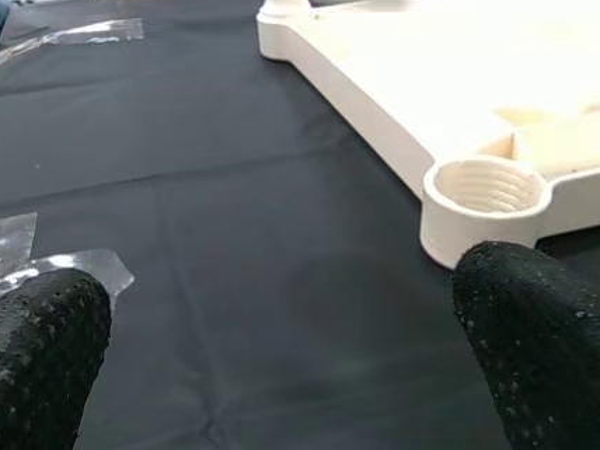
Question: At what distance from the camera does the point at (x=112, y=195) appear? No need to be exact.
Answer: 0.33 m.

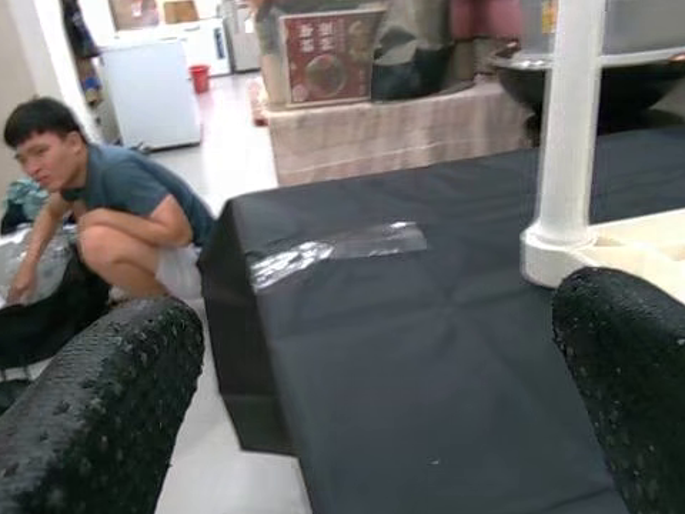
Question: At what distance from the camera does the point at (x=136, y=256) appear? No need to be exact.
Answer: 1.48 m.

